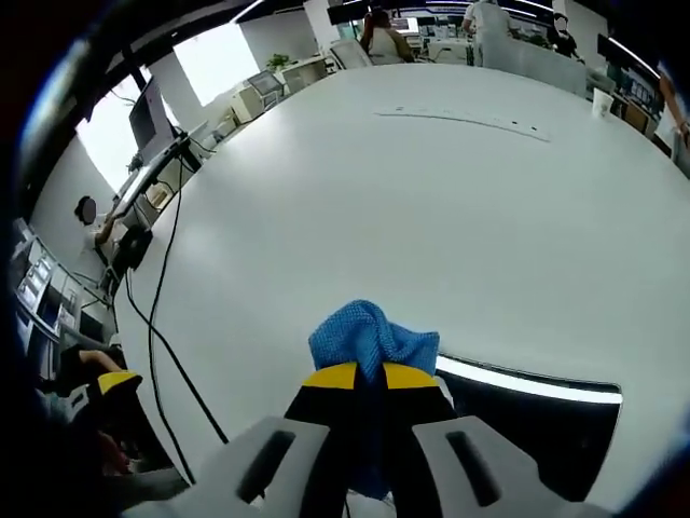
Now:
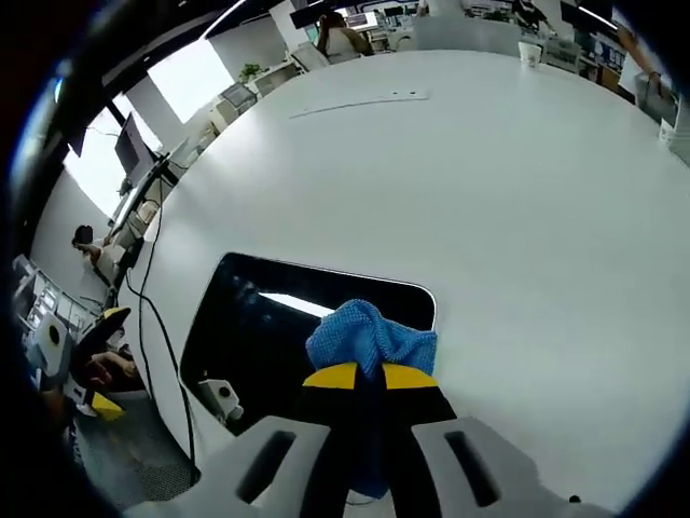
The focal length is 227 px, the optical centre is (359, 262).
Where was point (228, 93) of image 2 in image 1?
[254, 80]
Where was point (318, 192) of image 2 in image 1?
[506, 252]
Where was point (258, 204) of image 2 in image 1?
[397, 242]
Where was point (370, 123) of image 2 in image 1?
[513, 158]
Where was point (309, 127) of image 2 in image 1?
[425, 136]
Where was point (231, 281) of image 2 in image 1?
hidden
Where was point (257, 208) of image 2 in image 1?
[398, 250]
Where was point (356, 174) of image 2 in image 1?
[540, 236]
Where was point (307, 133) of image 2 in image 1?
[427, 143]
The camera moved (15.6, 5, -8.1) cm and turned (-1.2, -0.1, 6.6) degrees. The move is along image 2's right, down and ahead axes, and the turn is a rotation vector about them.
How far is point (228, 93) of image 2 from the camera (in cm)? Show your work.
Same point in image 1: (254, 80)
Lens distortion: too large to triangulate
Depth by eye ≈ 196.3 cm
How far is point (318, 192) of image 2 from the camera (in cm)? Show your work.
Same point in image 1: (506, 252)
Lens distortion: too large to triangulate
Depth by eye ≈ 23.1 cm
